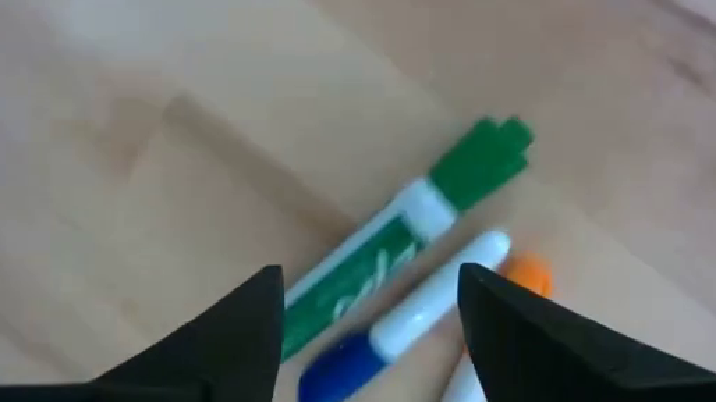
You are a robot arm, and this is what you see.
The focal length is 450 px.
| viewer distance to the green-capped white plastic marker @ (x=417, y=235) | 12.3 centimeters |
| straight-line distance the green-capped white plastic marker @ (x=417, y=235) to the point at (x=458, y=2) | 6.3 centimeters |
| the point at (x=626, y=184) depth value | 13.0 centimeters |
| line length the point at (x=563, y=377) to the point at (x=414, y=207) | 6.1 centimeters |
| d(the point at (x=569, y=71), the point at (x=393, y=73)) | 4.6 centimeters |
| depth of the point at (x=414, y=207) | 12.2 centimeters |
